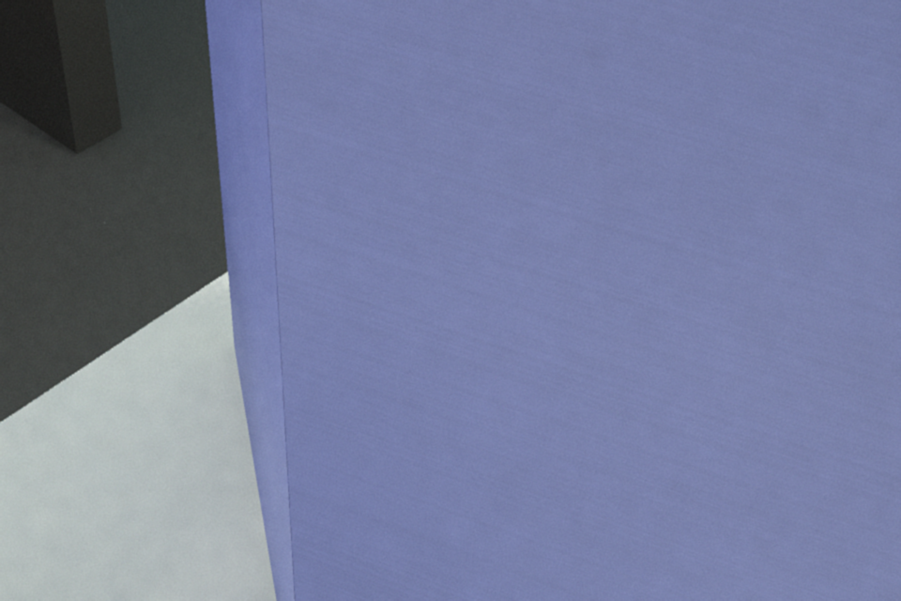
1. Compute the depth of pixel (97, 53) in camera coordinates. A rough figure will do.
About 2046 mm.
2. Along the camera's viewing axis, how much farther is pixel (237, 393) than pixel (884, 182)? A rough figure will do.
About 486 mm.
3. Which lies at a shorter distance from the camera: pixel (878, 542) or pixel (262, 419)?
Pixel (878, 542).
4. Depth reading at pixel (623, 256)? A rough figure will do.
About 450 mm.
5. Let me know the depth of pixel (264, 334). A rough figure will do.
About 630 mm.
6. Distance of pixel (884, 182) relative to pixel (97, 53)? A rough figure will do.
About 1750 mm.
